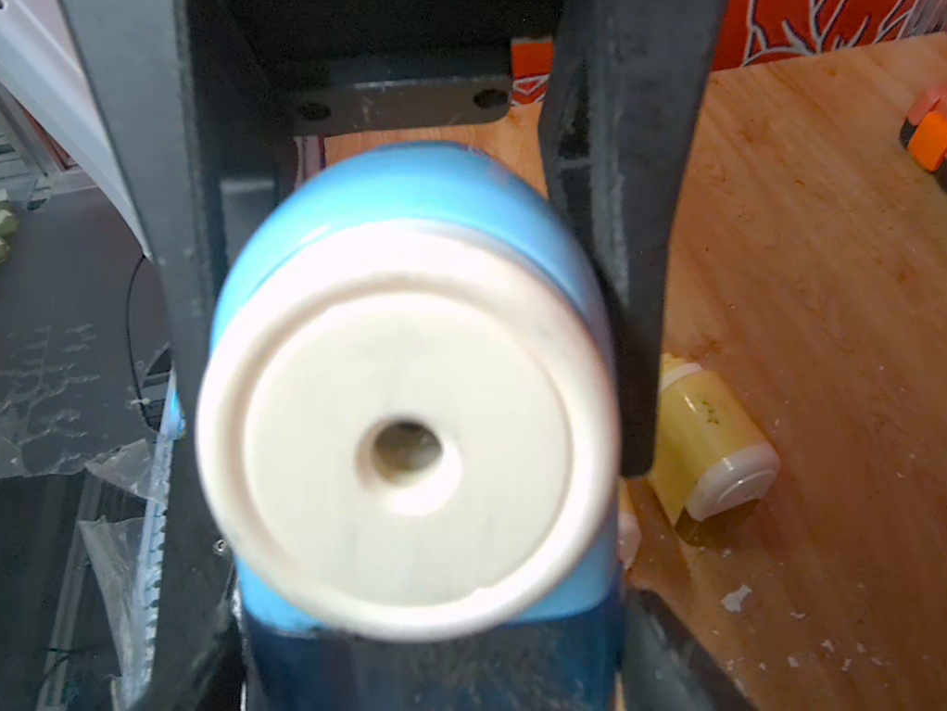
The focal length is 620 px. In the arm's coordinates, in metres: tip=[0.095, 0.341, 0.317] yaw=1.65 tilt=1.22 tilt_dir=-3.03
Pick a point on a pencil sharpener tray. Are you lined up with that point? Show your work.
Pencil sharpener tray: at (435, 706)
Where the gripper would land if lowered vertically: (434, 629)
Error right in the picture ≈ 0.000 m
Error up in the picture ≈ -0.011 m
Picture right, in the arm's axes = (cos(yaw), sin(yaw)) = (cos(1.65), sin(1.65)) = (-0.079, 0.997)
Picture up, in the arm's axes = (-sin(yaw), cos(yaw)) = (-0.997, -0.079)
Move = error right × picture right + error up × picture up = 0.000 × (-0.079, 0.997) + (-0.011) × (-0.997, -0.079) = (0.011, 0.001) m
Target = tip + move = (0.095, 0.341) + (0.011, 0.001) = (0.106, 0.342) m
Length of the move = √(0.011² + 0.001²) = 0.011 m
Lined up (within 0.02 m)? 0.011 < 0.02, so yes
